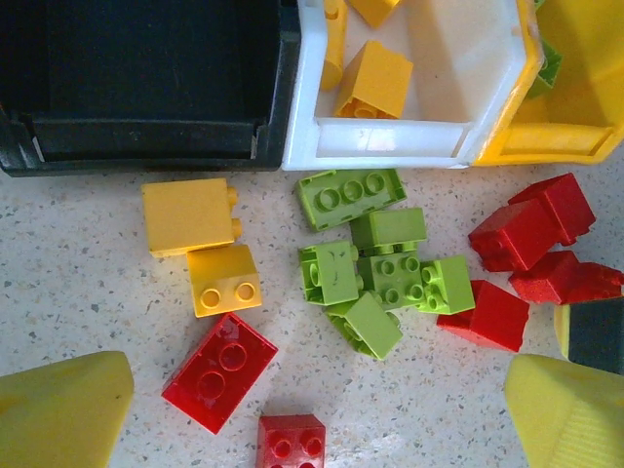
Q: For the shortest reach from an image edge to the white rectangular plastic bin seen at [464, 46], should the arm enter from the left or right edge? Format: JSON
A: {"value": "right"}
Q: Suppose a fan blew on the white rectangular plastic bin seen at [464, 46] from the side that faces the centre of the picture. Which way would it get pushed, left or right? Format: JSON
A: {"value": "right"}
